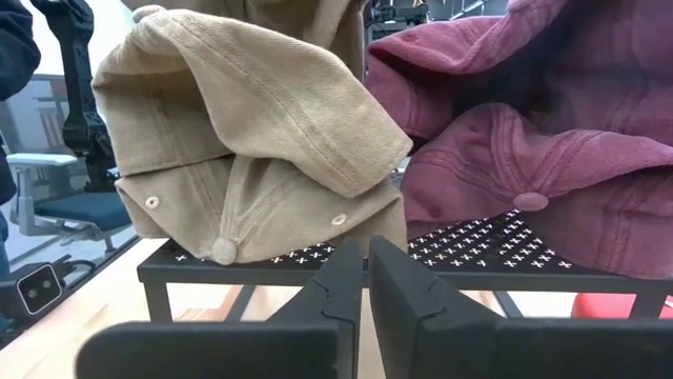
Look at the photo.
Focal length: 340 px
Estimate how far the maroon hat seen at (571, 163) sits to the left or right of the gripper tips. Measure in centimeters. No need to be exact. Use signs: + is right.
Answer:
13
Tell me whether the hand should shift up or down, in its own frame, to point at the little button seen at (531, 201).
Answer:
down
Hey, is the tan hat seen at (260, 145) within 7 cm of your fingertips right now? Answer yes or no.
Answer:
No
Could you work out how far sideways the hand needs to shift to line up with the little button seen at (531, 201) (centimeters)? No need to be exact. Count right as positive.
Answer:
12
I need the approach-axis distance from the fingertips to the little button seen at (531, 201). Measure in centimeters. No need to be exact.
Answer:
12
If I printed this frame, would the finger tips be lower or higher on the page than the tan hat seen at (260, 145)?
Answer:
Lower
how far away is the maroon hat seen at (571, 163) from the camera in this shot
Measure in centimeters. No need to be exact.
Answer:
20
